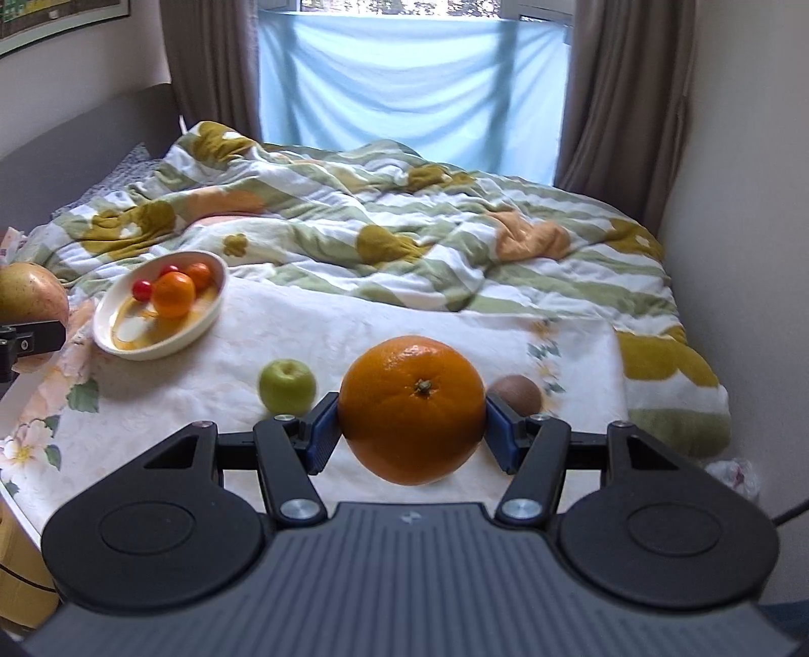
Along the camera's viewing axis, the green apple at (287, 386) is 28.5 cm out.
The width across the big orange at (411, 402) works out to 4.9 cm.
The camera sees the kiwi at (518, 391) at a depth of 29.3 cm.
